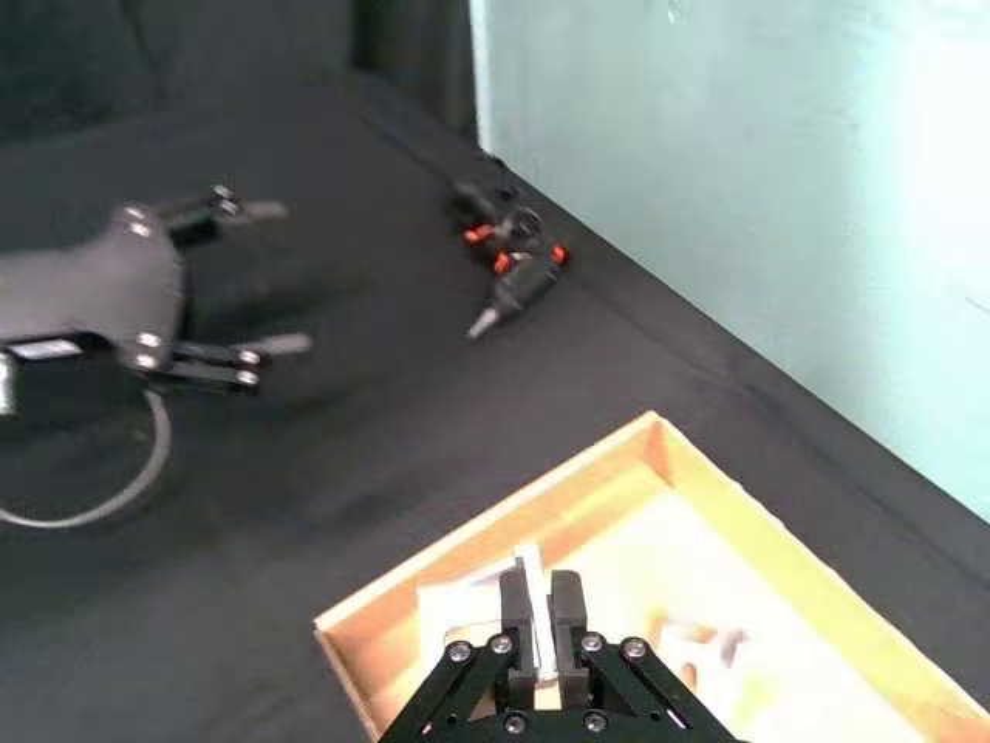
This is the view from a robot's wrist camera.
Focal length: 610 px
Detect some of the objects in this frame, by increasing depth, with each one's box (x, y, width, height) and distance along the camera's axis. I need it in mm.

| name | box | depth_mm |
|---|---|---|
| wooden box | [316, 413, 674, 330] | 328 |
| black orange power tool | [453, 183, 118, 156] | 446 |

